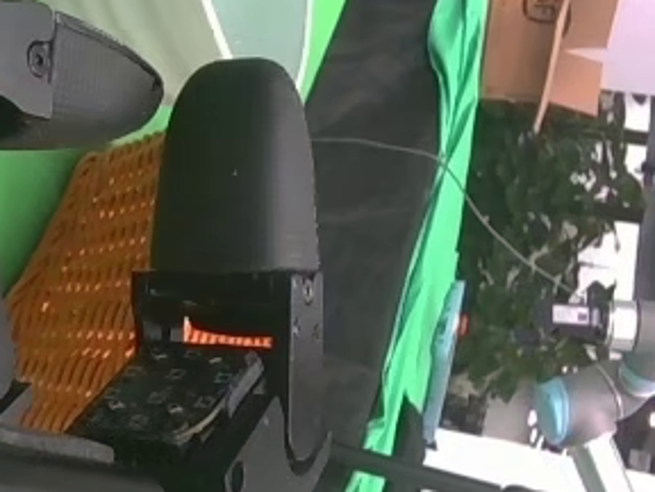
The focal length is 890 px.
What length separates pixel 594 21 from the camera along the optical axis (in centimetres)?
245.5

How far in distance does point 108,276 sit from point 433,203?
885 millimetres

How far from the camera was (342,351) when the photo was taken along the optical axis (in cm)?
103.7

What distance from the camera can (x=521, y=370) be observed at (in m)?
4.573

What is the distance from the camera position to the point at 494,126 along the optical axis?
471.2 cm

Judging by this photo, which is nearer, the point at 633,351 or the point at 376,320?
the point at 376,320

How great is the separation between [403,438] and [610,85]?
1.916m

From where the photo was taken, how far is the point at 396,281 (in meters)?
1.102

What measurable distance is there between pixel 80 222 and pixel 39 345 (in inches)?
2.81

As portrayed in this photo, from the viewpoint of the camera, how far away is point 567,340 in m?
1.366

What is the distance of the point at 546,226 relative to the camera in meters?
4.830

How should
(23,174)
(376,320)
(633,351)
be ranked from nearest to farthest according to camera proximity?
1. (23,174)
2. (376,320)
3. (633,351)

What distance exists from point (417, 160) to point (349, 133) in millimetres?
101

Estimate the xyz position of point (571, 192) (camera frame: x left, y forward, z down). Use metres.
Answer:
(-1.223, 4.766, -0.266)

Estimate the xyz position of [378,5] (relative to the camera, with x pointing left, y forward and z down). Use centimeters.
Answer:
(-7.0, 133.1, -34.9)

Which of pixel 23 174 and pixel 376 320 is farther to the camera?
pixel 376 320

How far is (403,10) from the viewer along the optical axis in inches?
52.20

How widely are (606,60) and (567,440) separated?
142.7cm

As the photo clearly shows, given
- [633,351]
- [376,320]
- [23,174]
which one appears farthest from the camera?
[633,351]

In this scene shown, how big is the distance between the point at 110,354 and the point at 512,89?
2361 millimetres

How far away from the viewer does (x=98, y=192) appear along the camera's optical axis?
1.315 ft

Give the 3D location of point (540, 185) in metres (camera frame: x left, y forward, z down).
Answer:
(-1.067, 4.768, -0.303)
